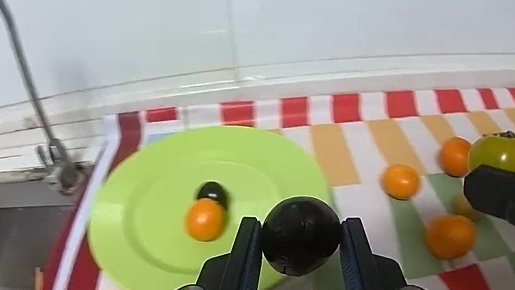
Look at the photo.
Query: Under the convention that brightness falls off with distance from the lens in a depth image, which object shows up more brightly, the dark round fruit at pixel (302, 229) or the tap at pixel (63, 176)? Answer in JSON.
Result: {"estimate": "the dark round fruit"}
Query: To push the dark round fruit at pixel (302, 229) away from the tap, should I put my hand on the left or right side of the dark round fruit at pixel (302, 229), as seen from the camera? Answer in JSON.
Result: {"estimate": "left"}
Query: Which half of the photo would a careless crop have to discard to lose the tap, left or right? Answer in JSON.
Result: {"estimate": "left"}
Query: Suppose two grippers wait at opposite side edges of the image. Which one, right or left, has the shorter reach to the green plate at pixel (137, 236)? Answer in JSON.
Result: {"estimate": "left"}
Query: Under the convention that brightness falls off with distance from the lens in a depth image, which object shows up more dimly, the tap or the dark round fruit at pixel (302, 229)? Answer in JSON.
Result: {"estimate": "the tap"}
